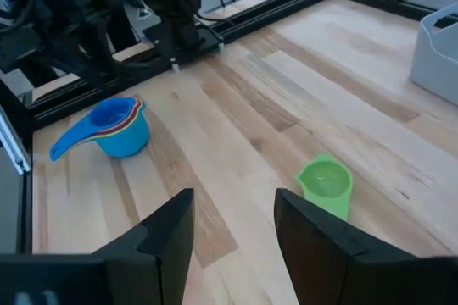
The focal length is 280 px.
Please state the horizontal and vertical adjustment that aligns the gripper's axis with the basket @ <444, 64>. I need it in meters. 0.281 m right, 0.041 m up
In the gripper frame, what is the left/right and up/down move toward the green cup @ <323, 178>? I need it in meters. 0.117 m right, 0.079 m down
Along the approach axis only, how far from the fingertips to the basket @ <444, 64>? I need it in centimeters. 26.3 cm
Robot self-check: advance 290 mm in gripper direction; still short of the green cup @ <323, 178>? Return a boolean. false
